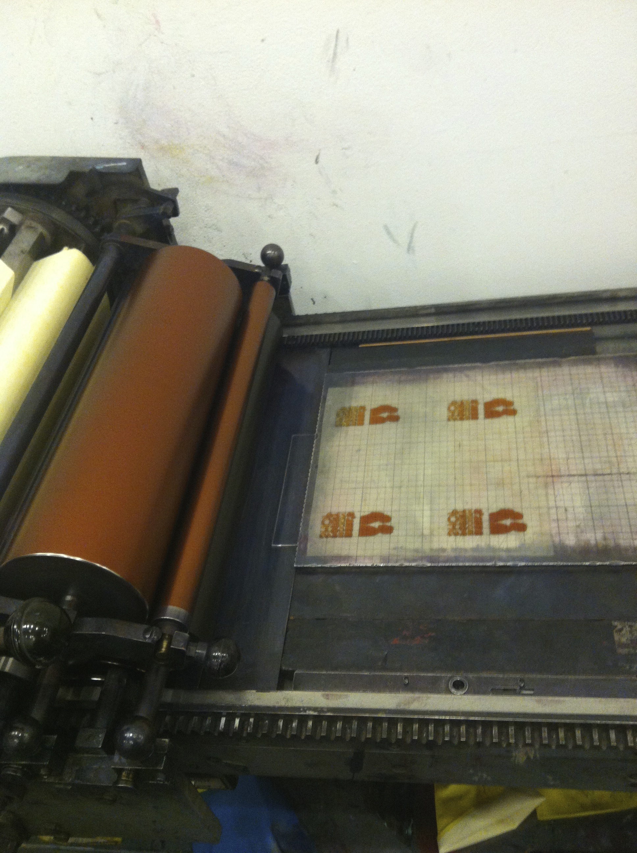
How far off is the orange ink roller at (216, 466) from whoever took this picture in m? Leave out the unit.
1.24

